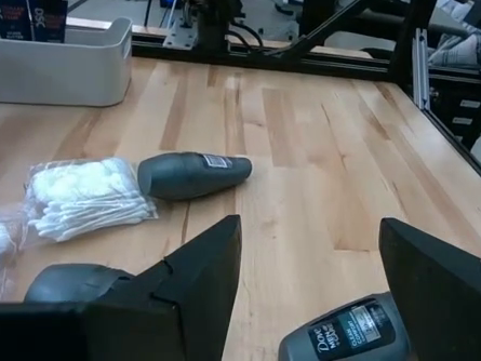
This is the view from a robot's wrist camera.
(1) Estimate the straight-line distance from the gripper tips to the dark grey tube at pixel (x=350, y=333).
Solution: Something like 5.4 in.
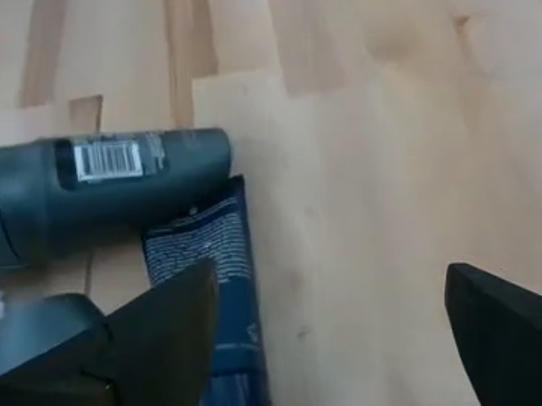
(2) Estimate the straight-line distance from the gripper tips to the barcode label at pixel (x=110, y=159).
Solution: Something like 4.1 in.
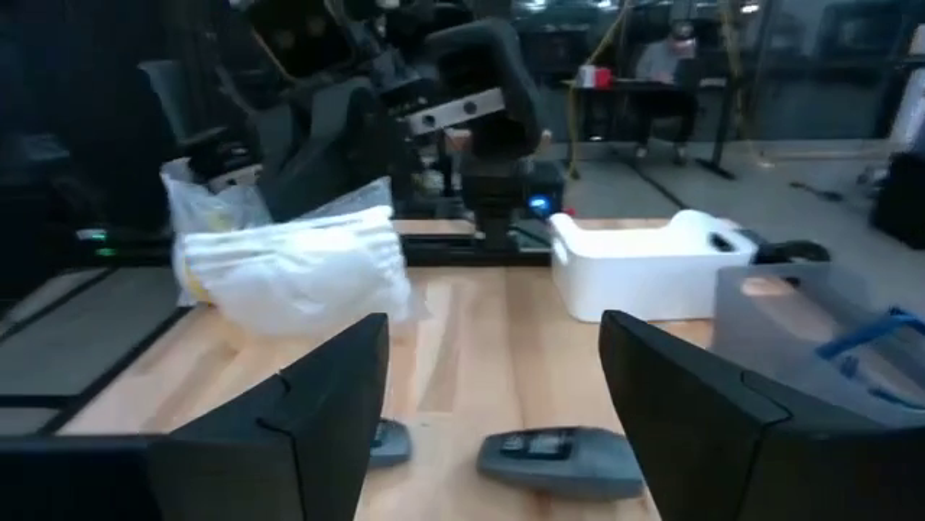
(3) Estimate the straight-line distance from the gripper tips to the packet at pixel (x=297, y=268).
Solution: Something like 3.4 in.
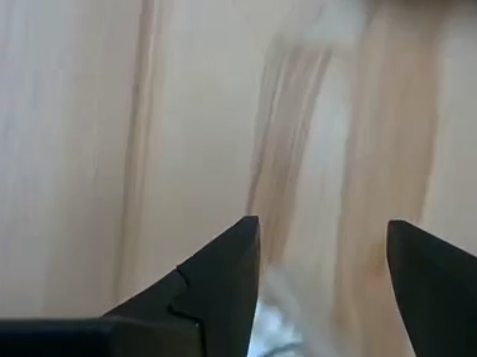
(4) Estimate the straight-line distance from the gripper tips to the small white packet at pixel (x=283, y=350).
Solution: Something like 3.6 in.
